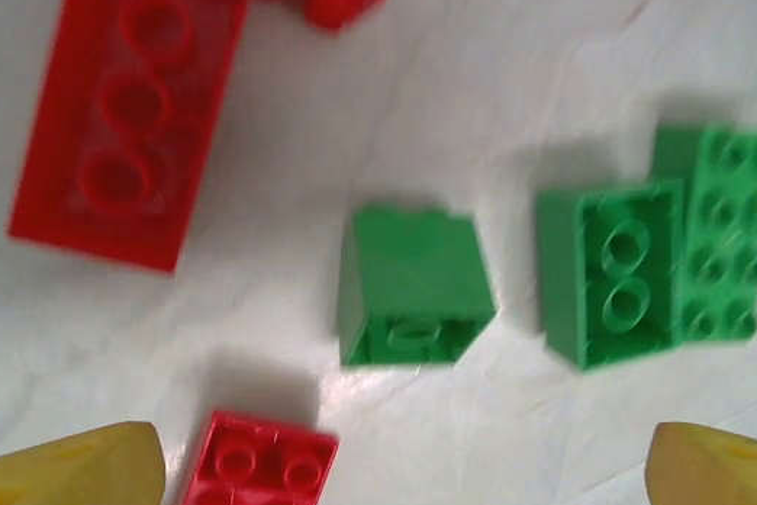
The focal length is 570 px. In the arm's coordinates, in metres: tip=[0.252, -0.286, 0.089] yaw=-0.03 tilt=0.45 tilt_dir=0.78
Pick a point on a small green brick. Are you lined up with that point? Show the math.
Small green brick: at (412, 283)
Where the gripper would land: (333, 349)
Gap right in the picture ≈ 0.014 m
Gap up in the picture ≈ 0.019 m
Picture right, in the arm's axes = (cos(yaw), sin(yaw)) = (cos(-0.03), sin(-0.03)) = (1.000, -0.030)
Picture up, in the arm's axes = (-sin(yaw), cos(yaw)) = (0.030, 1.000)
Move = gap right · picture right + gap up · picture up = 0.014 · (1.000, -0.030) + 0.019 · (0.030, 1.000) = (0.015, 0.019) m
New position = tip + move = (0.252, -0.286) + (0.015, 0.019) = (0.267, -0.267) m
Length of the move = √(0.015² + 0.019²) = 0.024 m
Lined up (within 0.02 m)? 0.024 ≥ 0.02, so no
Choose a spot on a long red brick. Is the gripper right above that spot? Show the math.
Long red brick: at (134, 121)
Where the gripper would land: (333, 349)
Gap right in the picture ≈ -0.043 m
Gap up in the picture ≈ 0.056 m
Picture right, in the arm's axes = (cos(yaw), sin(yaw)) = (cos(-0.03), sin(-0.03)) = (1.000, -0.030)
Picture up, in the arm's axes = (-sin(yaw), cos(yaw)) = (0.030, 1.000)
Move = gap right · picture right + gap up · picture up = -0.043 · (1.000, -0.030) + 0.056 · (0.030, 1.000) = (-0.041, 0.057) m
New position = tip + move = (0.252, -0.286) + (-0.041, 0.057) = (0.211, -0.229) m
Length of the move = √((-0.041)² + 0.057²) = 0.070 m
Lined up (within 0.02 m)? 0.070 ≥ 0.02, so no
